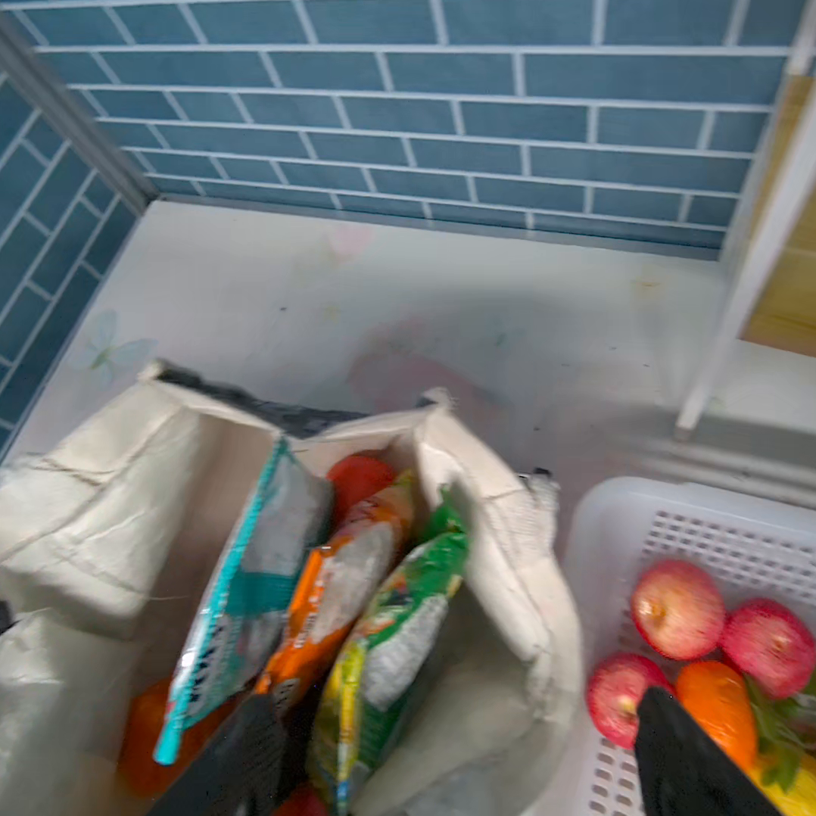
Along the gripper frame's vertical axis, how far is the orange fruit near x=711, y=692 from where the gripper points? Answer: Down: 19.5cm
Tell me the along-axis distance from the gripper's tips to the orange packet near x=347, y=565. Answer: 15.7cm
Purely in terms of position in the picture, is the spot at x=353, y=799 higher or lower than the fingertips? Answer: Lower
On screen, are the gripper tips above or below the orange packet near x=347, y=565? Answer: Below
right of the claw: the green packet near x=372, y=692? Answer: No
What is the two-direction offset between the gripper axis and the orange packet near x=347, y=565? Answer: Left: 5.2cm, then down: 10.4cm
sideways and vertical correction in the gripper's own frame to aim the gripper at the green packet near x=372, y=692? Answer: Left: 3.6cm, then down: 14.2cm
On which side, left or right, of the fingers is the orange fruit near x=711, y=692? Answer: Right
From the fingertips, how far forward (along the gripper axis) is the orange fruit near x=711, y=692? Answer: 15.2cm
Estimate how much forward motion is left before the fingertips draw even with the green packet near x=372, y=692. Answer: 11.3cm
